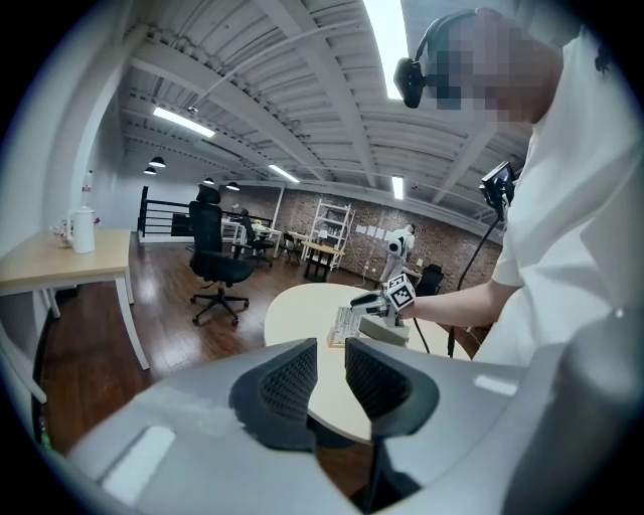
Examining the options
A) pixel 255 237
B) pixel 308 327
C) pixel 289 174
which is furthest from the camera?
pixel 289 174

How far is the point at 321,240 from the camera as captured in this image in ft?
11.901

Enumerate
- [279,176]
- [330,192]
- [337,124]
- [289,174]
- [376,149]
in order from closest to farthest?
[337,124], [376,149], [289,174], [330,192], [279,176]

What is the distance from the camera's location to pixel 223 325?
126.1 centimetres

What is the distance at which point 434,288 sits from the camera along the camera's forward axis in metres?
3.123

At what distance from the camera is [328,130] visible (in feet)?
7.615

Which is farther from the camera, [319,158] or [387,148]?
[319,158]

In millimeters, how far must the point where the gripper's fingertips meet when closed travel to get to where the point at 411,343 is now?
657

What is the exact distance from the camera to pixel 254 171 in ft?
16.211

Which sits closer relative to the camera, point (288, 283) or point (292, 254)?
point (288, 283)

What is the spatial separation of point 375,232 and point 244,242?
3.624 metres

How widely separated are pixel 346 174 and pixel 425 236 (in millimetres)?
2798

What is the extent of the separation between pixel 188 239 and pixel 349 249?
4.506 metres

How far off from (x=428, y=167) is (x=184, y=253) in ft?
17.113

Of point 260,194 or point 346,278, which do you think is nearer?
point 346,278

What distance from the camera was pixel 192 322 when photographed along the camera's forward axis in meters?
1.107

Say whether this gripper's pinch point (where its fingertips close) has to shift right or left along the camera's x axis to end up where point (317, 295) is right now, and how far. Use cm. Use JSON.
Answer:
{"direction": "left", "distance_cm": 4.9}

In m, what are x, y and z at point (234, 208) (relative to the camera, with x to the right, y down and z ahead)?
(-2.230, -1.277, 3.366)

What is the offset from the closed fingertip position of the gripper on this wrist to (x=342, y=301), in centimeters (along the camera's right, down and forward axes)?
(9.8, 19.0, 76.1)

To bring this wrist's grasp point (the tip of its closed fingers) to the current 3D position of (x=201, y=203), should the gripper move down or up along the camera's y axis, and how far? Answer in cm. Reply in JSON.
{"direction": "up", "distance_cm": 58.2}

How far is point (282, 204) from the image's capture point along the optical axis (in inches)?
207.24

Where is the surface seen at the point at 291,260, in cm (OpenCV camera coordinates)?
(-98.5, 0.6, 443.6)

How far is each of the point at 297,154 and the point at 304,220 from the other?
2253 mm

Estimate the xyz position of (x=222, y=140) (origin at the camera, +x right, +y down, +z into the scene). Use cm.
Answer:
(-275.3, -324.7, 302.6)

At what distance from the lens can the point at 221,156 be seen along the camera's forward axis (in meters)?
3.867

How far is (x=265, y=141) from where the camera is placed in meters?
3.164

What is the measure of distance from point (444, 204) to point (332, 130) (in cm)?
344.5
